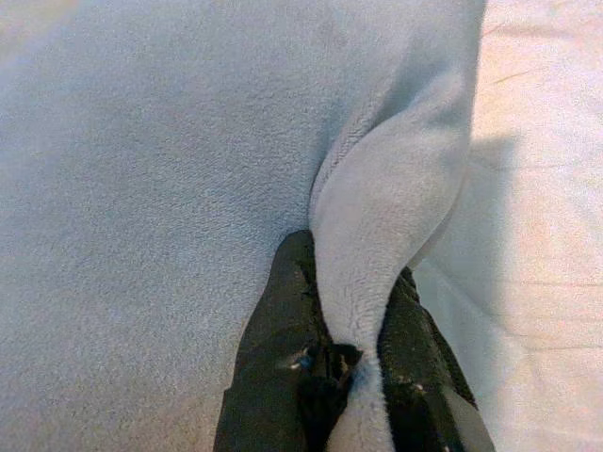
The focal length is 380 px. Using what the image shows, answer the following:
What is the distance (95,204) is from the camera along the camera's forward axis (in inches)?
4.05

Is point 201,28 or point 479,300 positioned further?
point 479,300

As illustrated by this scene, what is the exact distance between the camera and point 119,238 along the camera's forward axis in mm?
100

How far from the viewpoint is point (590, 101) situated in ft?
0.95

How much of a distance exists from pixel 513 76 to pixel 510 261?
214 millimetres

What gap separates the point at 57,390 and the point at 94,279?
0.083ft

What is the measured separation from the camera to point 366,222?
7.3 centimetres

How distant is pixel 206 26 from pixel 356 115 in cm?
4.9

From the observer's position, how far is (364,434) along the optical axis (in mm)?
56

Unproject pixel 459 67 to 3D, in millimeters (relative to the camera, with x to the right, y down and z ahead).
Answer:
(44, -44, 107)

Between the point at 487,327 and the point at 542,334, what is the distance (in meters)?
0.03

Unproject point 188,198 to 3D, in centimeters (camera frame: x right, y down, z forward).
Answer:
(-2.9, -0.7, 10.2)

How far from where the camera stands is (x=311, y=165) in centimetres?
10.1

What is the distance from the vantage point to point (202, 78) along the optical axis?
10.6 cm

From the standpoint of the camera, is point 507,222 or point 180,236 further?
point 507,222

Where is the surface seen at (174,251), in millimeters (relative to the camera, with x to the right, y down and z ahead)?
(-32, 7, 99)

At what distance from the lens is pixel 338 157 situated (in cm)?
9.9

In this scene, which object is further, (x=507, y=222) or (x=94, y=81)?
(x=507, y=222)

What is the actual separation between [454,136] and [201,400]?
0.09 meters

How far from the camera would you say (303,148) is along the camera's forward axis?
10.1 cm

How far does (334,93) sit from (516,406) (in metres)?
0.17
